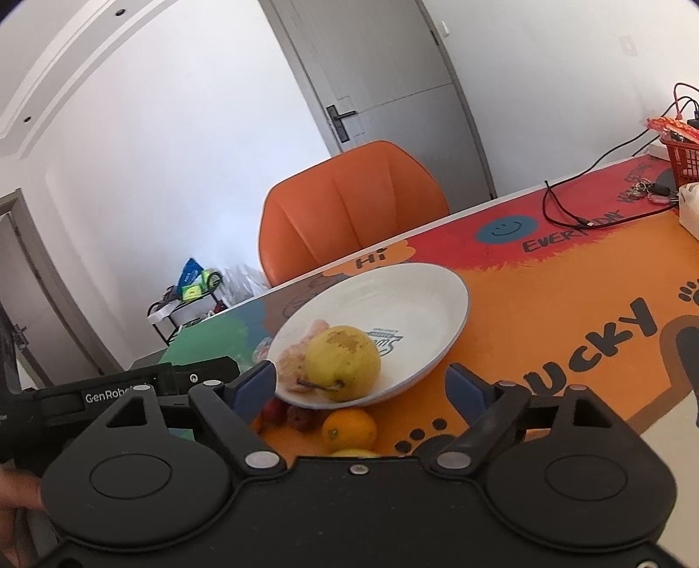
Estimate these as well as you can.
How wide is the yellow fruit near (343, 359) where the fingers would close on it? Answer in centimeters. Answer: 5.8
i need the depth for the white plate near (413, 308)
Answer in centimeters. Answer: 33.7
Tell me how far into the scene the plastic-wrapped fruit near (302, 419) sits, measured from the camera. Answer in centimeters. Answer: 25.3
